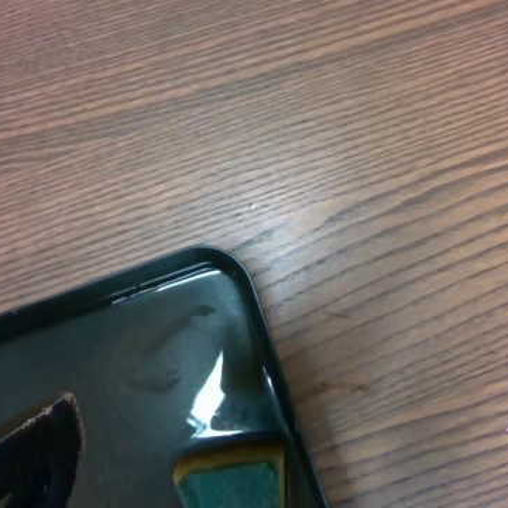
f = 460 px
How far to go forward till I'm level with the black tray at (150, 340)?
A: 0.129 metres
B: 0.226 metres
A
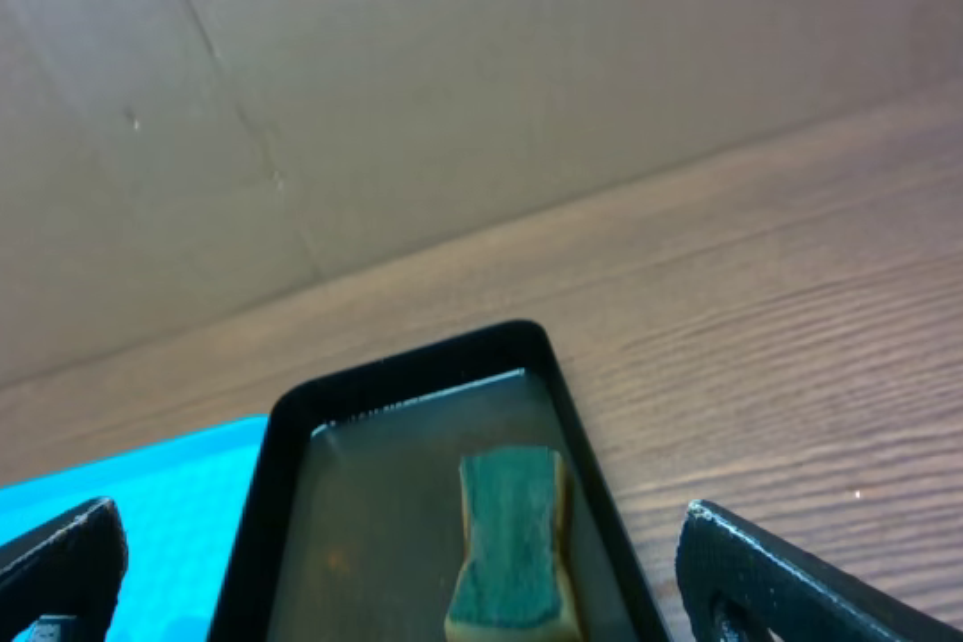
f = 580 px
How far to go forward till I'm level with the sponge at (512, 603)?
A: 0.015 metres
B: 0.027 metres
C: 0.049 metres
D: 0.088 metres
D
